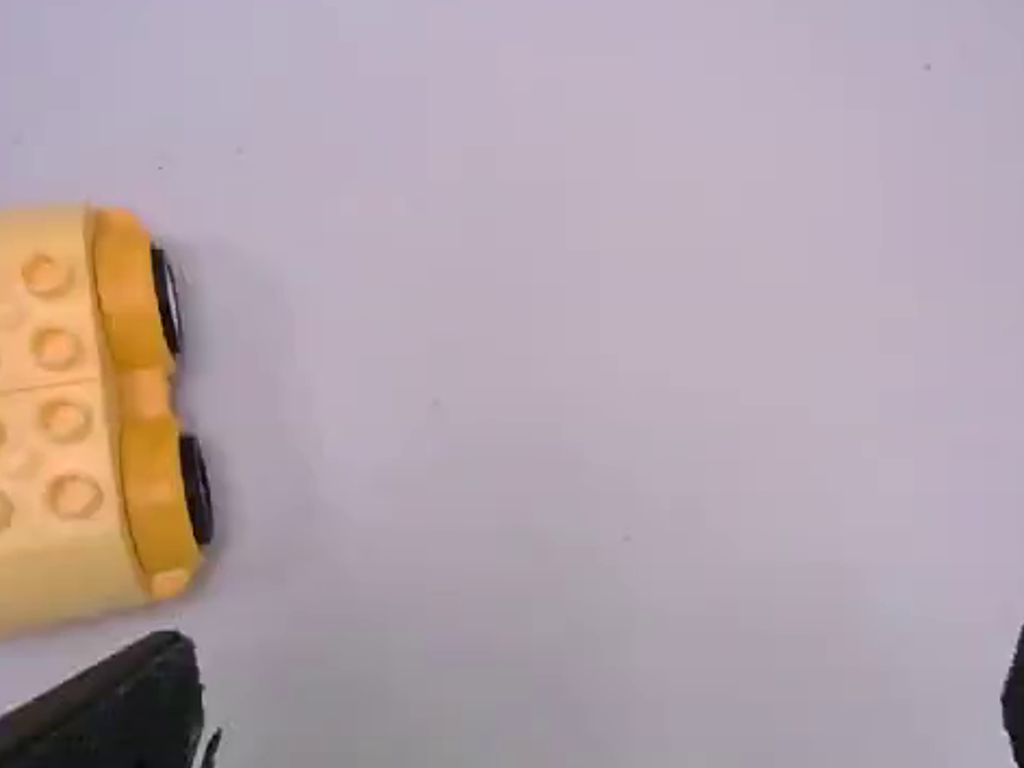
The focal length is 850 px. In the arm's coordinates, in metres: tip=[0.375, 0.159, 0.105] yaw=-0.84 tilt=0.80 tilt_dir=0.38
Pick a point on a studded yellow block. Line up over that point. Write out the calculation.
Studded yellow block: at (33, 322)
Going straight down, the gripper lands at: (430, 642)
Error right in the picture ≈ -0.091 m
Error up in the picture ≈ 0.066 m
Picture right, in the arm's axes = (cos(yaw), sin(yaw)) = (cos(-0.84), sin(-0.84)) = (0.667, -0.745)
Picture up, in the arm's axes = (-sin(yaw), cos(yaw)) = (0.745, 0.667)
Move = error right · picture right + error up · picture up = -0.091 · (0.667, -0.745) + 0.066 · (0.745, 0.667) = (-0.012, 0.112) m
Target = tip + move = (0.375, 0.159) + (-0.012, 0.112) = (0.363, 0.271) m
Distance to move = √((-0.012)² + 0.112²) = 0.113 m
Lined up already (within 0.02 m)? 0.113 ≥ 0.02, so no
